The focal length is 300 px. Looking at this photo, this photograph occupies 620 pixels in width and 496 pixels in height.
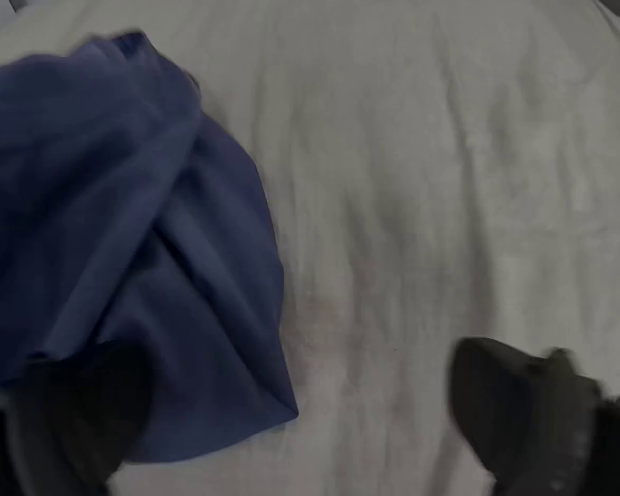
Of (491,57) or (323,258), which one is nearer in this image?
(323,258)

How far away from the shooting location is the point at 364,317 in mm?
141

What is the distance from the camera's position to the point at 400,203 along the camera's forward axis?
16.2 cm

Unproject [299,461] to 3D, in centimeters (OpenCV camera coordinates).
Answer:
(-0.4, 10.0, 11.8)

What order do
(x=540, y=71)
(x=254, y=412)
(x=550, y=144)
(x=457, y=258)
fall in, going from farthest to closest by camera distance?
(x=540, y=71) → (x=550, y=144) → (x=457, y=258) → (x=254, y=412)

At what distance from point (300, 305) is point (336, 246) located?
0.04 metres

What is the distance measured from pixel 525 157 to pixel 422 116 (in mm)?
81

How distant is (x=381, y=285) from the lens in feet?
0.48

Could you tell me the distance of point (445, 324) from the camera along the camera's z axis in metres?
0.14

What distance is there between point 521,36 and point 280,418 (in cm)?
41.0

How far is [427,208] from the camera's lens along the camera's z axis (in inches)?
6.29

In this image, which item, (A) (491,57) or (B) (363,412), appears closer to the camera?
(B) (363,412)

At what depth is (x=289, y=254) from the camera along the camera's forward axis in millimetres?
154

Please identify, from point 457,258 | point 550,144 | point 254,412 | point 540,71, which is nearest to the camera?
point 254,412

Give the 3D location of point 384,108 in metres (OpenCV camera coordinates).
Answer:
(0.053, -0.096, 0.189)

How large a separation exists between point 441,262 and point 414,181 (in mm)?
51

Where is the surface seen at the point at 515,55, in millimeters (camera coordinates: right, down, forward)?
(210, -182, 209)

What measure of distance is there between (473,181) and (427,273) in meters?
0.07

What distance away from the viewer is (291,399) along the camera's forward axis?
0.403ft

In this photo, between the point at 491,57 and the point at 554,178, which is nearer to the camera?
the point at 554,178

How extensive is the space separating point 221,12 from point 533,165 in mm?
349

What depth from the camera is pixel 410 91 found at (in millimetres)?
195

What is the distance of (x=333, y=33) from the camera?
22.6cm
